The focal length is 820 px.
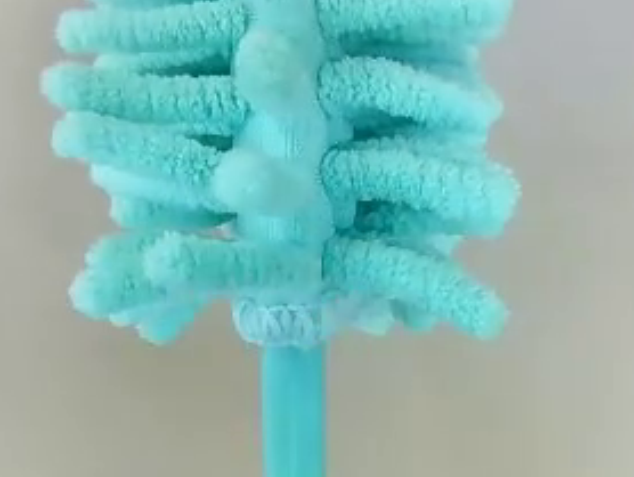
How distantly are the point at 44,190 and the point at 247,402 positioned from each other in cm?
10.7

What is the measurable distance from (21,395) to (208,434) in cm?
7.7

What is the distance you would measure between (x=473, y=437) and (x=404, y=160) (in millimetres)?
204

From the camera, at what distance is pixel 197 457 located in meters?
0.307

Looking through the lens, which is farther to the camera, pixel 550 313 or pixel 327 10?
pixel 550 313

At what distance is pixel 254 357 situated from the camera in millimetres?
294

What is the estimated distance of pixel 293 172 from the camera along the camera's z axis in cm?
10.9

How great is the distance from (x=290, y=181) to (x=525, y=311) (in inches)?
7.53

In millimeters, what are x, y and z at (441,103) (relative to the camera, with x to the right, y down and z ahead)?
(17, -19, 116)

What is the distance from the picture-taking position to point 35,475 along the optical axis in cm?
31.6

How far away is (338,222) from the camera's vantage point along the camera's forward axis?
0.383ft

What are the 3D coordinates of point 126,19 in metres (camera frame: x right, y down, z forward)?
(-0.028, -0.033, 0.118)

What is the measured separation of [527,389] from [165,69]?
21.2 cm

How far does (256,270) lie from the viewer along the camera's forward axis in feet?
0.360

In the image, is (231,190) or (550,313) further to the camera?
(550,313)

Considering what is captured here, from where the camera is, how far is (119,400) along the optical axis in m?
0.303

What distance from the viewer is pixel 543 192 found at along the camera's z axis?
0.884 feet

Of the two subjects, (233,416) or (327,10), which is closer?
(327,10)

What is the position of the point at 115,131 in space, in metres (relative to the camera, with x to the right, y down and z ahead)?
(-0.028, -0.016, 0.114)

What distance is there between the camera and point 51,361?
301mm

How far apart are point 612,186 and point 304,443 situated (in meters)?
0.183
